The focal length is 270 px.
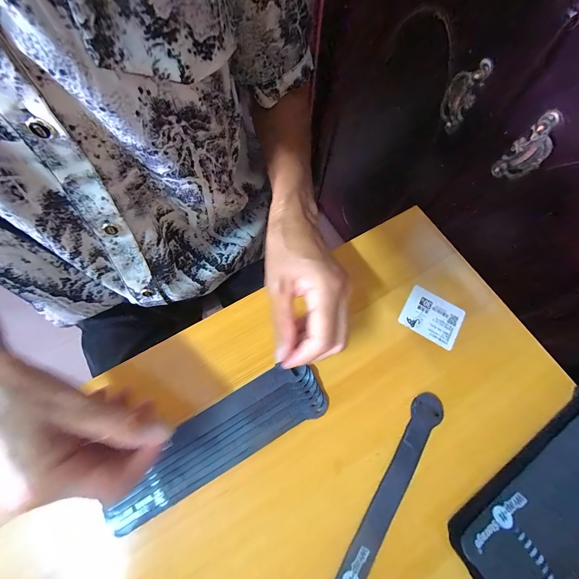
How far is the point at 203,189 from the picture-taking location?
219mm

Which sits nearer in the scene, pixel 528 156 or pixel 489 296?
pixel 489 296

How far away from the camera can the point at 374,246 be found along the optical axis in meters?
0.314

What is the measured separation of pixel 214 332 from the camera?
0.932ft

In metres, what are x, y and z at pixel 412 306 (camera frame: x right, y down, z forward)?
(0.134, 0.018, 0.296)

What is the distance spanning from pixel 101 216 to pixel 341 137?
450 millimetres

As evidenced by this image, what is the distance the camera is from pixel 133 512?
0.724ft

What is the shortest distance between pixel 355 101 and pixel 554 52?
258mm

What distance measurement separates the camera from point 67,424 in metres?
0.165

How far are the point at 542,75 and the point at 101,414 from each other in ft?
1.728

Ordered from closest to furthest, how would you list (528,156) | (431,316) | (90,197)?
(90,197) < (431,316) < (528,156)

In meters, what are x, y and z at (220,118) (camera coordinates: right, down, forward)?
(-0.051, -0.127, 0.203)

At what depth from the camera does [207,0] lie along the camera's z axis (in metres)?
0.149

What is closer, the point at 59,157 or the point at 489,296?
the point at 59,157

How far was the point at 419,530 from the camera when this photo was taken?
0.755ft

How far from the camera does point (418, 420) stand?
0.261 meters

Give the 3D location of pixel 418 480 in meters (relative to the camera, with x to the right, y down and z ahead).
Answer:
(0.116, 0.172, 0.245)

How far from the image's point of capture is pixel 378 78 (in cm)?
42.9

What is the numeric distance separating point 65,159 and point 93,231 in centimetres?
5.5

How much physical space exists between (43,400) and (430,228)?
0.385 metres

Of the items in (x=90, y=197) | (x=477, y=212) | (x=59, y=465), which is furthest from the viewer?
(x=477, y=212)

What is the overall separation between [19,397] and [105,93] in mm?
175

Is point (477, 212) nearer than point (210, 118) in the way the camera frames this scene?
No
